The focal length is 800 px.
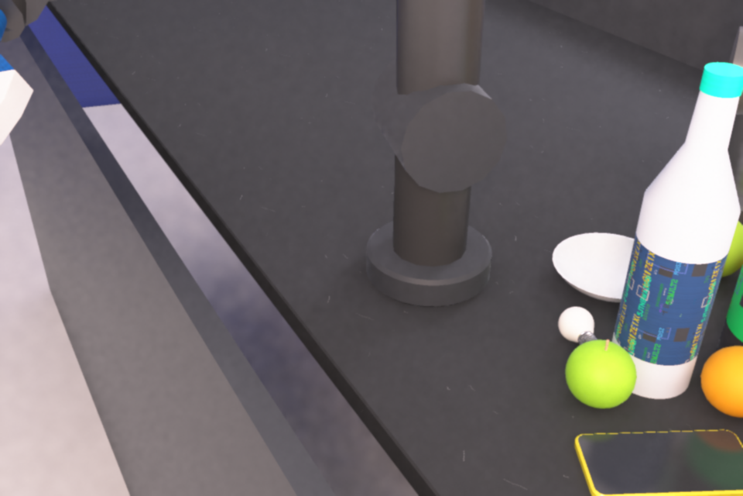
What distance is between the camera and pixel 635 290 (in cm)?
70.2

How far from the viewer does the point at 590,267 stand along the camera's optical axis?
0.909m

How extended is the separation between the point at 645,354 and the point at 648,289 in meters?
0.067

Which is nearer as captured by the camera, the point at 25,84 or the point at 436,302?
the point at 25,84

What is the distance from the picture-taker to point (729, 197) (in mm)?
639

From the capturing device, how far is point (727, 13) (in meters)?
1.367

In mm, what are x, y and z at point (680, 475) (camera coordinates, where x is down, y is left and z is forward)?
(185, -251, 653)

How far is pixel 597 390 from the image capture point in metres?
0.697

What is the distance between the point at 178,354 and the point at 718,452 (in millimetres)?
467

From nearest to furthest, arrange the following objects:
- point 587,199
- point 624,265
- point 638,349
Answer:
point 638,349, point 624,265, point 587,199

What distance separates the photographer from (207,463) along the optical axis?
719 mm

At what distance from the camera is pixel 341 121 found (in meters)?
1.248

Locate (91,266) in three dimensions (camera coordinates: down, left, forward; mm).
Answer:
(26, 393, 1130)

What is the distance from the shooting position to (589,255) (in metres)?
0.923

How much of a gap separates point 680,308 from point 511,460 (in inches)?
7.59

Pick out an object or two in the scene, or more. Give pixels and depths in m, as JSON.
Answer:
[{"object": "bottle", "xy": [682, 245], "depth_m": 0.651}]

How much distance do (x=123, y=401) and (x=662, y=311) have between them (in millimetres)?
864

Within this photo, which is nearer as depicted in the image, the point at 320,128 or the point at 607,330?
the point at 607,330
